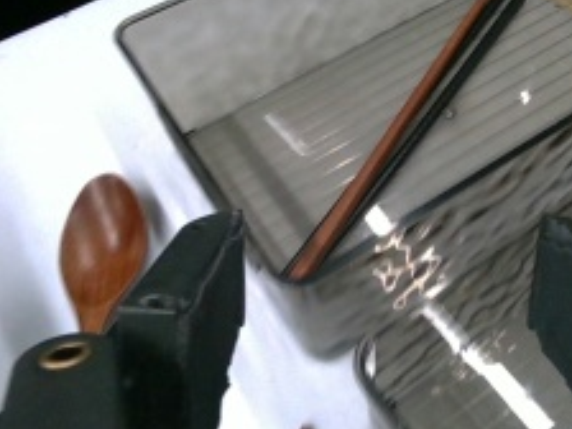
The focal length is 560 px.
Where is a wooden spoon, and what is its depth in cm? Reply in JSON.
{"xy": [103, 241], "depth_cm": 24.8}
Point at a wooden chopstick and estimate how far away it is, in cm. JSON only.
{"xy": [333, 228], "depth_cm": 25.3}
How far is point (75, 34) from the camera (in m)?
0.364
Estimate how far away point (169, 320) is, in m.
0.068
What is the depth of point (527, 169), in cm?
19.2
